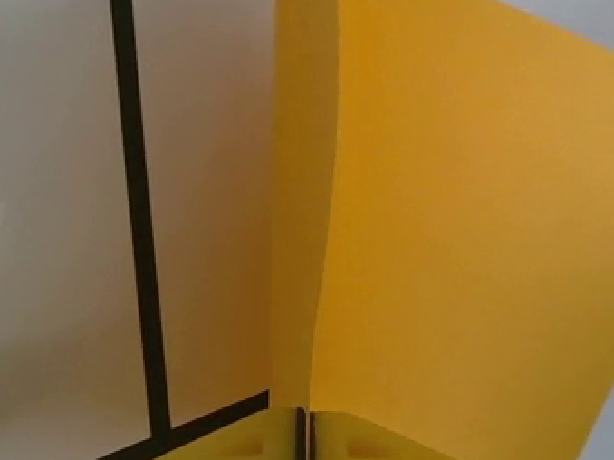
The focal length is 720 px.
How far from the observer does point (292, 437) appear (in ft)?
0.273

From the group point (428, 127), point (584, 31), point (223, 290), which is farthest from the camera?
point (584, 31)

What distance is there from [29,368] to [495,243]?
0.230ft

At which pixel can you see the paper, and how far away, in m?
(480, 201), 0.104 m

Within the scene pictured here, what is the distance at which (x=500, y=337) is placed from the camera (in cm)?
10.9

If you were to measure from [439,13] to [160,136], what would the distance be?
0.159 ft

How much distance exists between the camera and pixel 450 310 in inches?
4.21

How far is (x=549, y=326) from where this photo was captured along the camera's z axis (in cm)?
10.9

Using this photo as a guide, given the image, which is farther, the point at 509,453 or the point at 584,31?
the point at 584,31

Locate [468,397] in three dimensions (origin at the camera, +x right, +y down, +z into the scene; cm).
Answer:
(2.4, 2.5, 11.0)

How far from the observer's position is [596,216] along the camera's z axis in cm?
10.6

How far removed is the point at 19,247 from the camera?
102 mm

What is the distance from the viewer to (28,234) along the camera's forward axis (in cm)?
10.2

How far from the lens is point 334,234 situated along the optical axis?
0.336 feet

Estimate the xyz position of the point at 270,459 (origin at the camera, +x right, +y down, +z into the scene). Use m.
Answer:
(-0.004, 0.025, 0.079)

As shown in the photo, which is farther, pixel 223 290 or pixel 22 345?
pixel 223 290

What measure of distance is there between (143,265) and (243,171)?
0.084ft

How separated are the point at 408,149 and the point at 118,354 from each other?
0.055m
